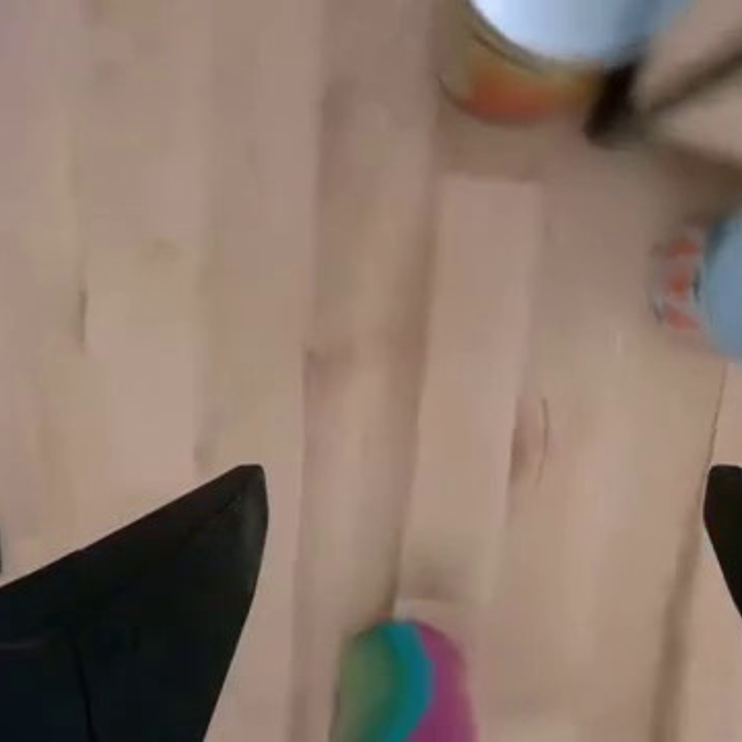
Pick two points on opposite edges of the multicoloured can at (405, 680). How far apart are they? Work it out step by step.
True size ~ 5.4 cm
Edges: (339, 680), (464, 680)
Size in pixels = 464 - 339 = 125 px
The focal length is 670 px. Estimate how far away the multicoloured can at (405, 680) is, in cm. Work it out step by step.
Distance = focal length * true size / size in pixels = 670 * 5.4 / 125 = 28.9 cm
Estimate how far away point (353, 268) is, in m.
0.281
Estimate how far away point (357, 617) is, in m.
0.311
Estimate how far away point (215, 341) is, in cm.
28.3
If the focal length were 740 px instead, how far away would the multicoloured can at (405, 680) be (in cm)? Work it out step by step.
Distance = focal length * true size / size in pixels = 740 * 5.4 / 125 = 32.0 cm
